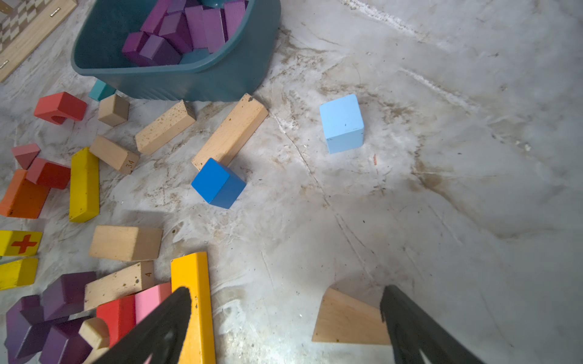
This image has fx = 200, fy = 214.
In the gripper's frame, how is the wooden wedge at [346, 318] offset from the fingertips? right: 1.4 inches / down: 1.4 inches / forward: 0.5 inches
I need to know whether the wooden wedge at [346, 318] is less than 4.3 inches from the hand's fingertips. yes
